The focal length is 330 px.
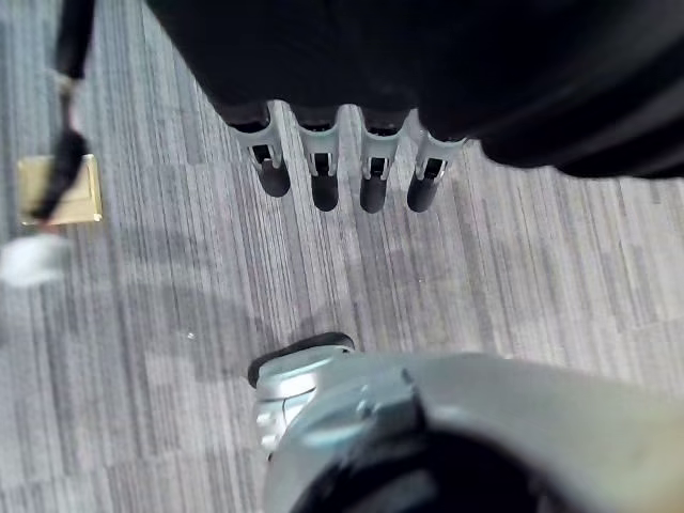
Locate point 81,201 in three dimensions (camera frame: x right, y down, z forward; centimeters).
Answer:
(-41.7, -11.7, 52.1)

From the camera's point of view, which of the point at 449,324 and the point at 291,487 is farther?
the point at 449,324

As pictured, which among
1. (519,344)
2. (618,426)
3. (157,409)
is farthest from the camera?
(519,344)

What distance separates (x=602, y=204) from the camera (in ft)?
2.496

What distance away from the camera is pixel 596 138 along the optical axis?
61 millimetres

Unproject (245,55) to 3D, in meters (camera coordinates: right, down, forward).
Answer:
(-0.021, -0.044, 0.066)

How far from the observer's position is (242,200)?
0.576m

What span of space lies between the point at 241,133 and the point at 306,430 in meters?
0.173

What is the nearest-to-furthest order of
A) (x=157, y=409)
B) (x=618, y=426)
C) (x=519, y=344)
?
(x=618, y=426)
(x=157, y=409)
(x=519, y=344)

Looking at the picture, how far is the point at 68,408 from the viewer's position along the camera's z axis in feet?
1.579

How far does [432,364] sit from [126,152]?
1.934 ft

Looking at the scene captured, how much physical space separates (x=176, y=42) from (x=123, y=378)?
0.564m

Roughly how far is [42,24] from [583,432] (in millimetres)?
866

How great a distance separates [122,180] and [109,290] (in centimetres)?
17.8

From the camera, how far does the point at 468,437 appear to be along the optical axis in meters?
0.150

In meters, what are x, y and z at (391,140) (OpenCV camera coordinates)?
(0.018, -0.056, 0.138)

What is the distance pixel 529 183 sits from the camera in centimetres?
71.7

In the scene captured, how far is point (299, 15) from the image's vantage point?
2.32 inches

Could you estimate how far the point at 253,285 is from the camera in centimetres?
56.2

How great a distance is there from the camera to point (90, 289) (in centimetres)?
50.5

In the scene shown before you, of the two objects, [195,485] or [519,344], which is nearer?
[195,485]

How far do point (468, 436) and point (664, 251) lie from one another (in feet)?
3.129

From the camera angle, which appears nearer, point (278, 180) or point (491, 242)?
point (278, 180)
